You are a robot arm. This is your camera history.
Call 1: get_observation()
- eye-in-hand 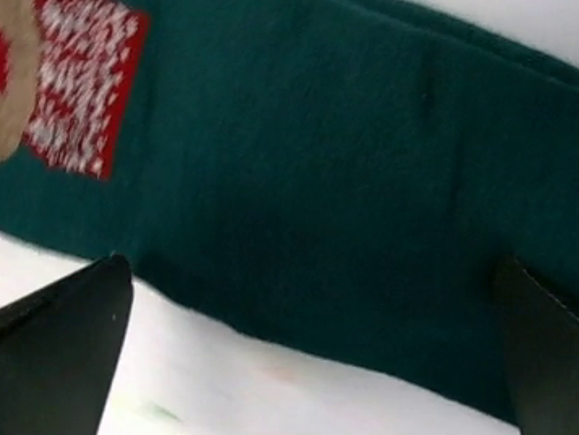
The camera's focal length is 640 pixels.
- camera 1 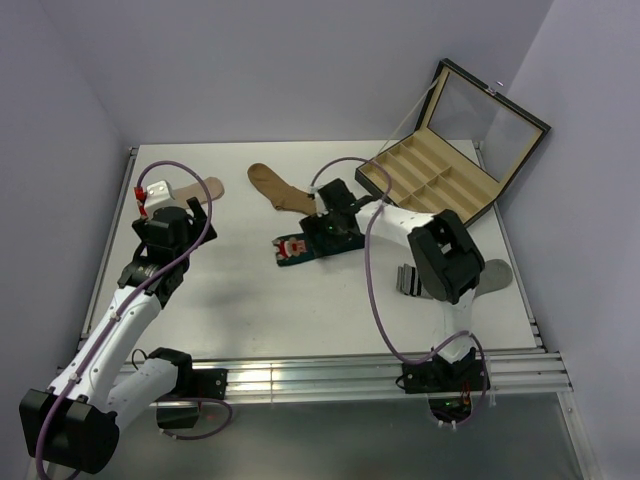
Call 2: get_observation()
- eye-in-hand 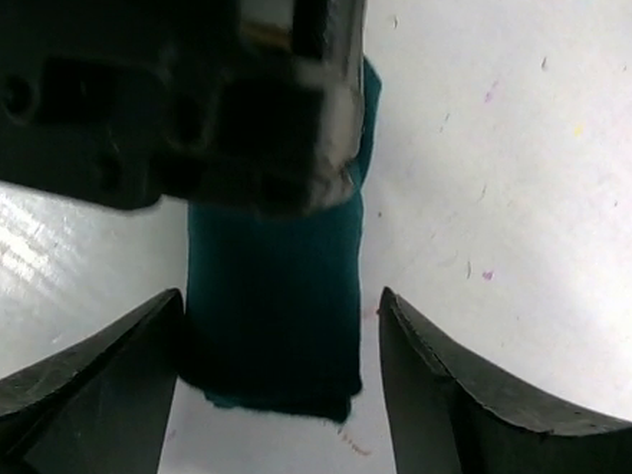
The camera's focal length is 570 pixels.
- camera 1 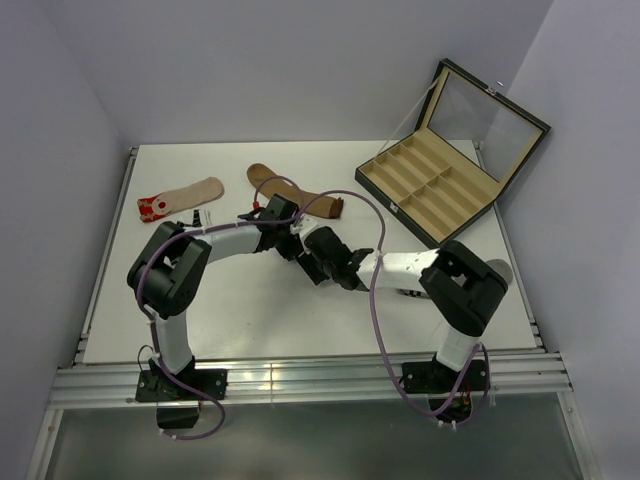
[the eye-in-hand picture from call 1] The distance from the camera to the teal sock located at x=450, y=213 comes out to 13.8 cm.
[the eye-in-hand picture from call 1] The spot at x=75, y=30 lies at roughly 14.1 cm from the camera.
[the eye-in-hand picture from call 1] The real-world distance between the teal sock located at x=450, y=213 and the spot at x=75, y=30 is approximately 9.1 cm.
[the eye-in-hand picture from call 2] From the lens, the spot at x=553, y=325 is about 18.5 cm away.
